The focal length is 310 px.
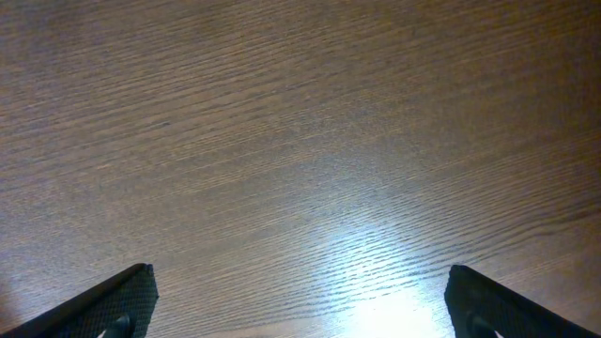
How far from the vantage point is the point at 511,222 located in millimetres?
258

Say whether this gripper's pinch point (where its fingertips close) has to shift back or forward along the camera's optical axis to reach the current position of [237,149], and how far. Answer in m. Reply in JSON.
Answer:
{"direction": "forward", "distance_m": 0.115}

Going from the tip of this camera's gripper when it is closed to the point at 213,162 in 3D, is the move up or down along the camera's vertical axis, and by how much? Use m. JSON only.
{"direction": "up", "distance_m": 0.038}

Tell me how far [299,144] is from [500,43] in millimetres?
164

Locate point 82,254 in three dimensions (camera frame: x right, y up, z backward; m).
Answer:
(-0.150, -0.061, -0.210)

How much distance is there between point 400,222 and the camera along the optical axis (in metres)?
0.241

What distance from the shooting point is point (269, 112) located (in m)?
0.207

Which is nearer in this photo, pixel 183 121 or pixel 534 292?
pixel 183 121

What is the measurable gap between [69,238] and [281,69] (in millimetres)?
184

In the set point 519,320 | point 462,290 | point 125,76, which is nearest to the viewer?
point 519,320

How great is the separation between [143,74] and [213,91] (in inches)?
1.73

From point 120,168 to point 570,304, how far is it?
0.411 m

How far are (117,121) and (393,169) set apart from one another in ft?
0.635

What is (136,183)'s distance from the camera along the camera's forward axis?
20.5 cm

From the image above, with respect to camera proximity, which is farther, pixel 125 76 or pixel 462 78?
pixel 462 78

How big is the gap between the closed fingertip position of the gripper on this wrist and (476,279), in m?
0.050

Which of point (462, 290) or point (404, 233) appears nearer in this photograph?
point (462, 290)

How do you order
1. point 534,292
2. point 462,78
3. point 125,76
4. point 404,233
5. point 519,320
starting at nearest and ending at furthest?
point 519,320
point 125,76
point 462,78
point 404,233
point 534,292

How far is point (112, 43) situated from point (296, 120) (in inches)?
4.83

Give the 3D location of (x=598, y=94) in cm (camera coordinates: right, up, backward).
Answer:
(23.9, 5.8, -24.1)

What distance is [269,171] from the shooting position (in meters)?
0.216

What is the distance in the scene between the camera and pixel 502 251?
0.264 metres

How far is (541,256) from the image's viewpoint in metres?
0.272

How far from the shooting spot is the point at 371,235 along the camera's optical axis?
0.787 feet

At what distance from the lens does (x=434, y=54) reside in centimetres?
21.4

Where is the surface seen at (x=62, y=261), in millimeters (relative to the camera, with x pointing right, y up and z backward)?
(-163, -65, -209)

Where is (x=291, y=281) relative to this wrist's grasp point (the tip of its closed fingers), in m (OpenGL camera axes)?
(-0.005, -0.054, -0.144)
